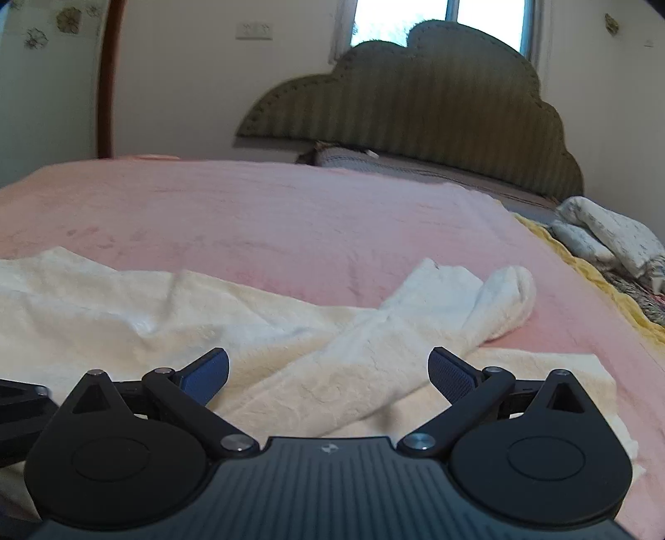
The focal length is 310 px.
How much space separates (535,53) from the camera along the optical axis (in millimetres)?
1118

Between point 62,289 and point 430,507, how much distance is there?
0.272m

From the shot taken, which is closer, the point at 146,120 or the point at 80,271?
the point at 80,271

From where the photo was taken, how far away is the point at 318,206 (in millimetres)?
487

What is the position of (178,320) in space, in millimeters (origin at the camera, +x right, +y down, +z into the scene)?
(-104, 31, 201)

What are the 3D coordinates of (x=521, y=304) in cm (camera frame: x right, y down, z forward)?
(20.5, 2.9, 28.4)

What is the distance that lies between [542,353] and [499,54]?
161.2cm

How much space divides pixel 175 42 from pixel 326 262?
1.480 metres

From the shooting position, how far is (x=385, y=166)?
3.561 feet

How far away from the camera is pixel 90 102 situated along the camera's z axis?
40.24 inches

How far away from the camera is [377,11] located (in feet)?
3.541

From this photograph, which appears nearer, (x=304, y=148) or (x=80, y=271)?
(x=80, y=271)

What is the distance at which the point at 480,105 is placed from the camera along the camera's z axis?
1248mm

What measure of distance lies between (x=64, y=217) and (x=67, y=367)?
32.6 centimetres

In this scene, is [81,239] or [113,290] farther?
[81,239]

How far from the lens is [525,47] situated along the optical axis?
44.55 inches

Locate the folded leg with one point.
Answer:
[374,353]

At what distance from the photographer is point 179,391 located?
0.074 metres
